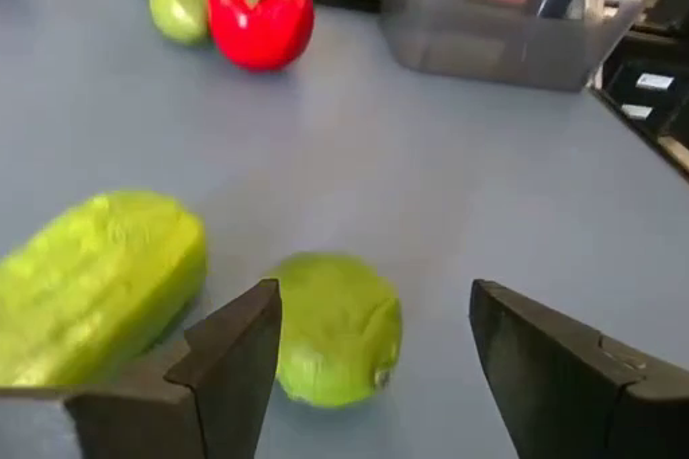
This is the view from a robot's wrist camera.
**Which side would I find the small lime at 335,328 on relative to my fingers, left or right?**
left

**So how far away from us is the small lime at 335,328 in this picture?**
0.126 meters

